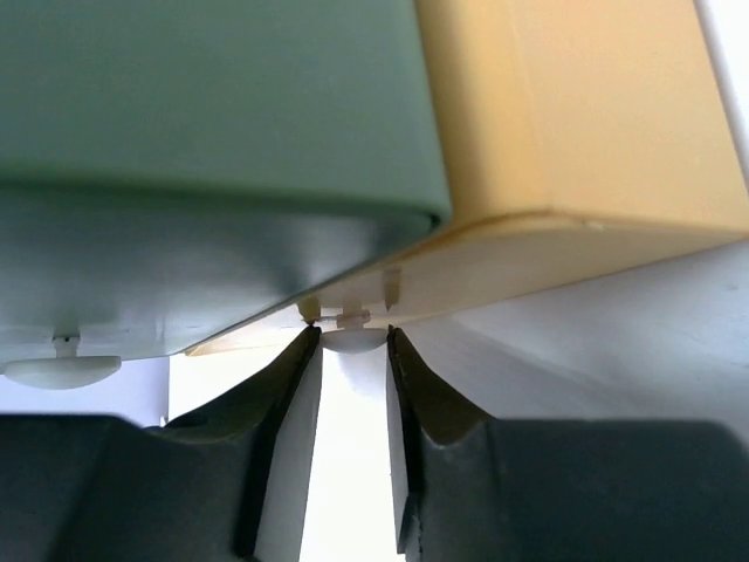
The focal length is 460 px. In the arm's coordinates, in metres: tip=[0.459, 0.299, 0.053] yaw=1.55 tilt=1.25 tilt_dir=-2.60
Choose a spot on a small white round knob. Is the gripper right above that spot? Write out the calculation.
Small white round knob: at (354, 340)
Where the gripper would land: (438, 336)
Error right in the picture ≈ 0.009 m, after correcting for the viewing angle (in raw pixels, the point is left of the landing spot)
Error up in the picture ≈ 0.000 m
Picture right, in the arm's axes = (cos(yaw), sin(yaw)) = (cos(1.55), sin(1.55)) = (0.021, 1.000)
Picture up, in the arm's axes = (-sin(yaw), cos(yaw)) = (-1.000, 0.021)
Move = error right * picture right + error up * picture up = 0.009 * (0.021, 1.000) + 0.000 * (-1.000, 0.021) = (0.000, 0.009) m
New position = tip + move = (0.459, 0.299) + (0.000, 0.009) = (0.459, 0.308) m
Length of the move = sqrt(0.000^2 + 0.009^2) = 0.009 m
Lined up (within 0.02 m)? 0.009 < 0.02, so yes
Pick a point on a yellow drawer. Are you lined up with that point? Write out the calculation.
Yellow drawer: at (585, 117)
Where the gripper would land: (438, 336)
Error right in the picture ≈ 0.093 m
Error up in the picture ≈ 0.036 m
Picture right, in the arm's axes = (cos(yaw), sin(yaw)) = (cos(1.55), sin(1.55)) = (0.021, 1.000)
Picture up, in the arm's axes = (-sin(yaw), cos(yaw)) = (-1.000, 0.021)
Move = error right * picture right + error up * picture up = 0.093 * (0.021, 1.000) + 0.036 * (-1.000, 0.021) = (-0.034, 0.094) m
New position = tip + move = (0.459, 0.299) + (-0.034, 0.094) = (0.425, 0.393) m
Length of the move = sqrt((-0.034)^2 + 0.094^2) = 0.100 m
Lined up (within 0.02 m)? 0.100 >= 0.02, so no
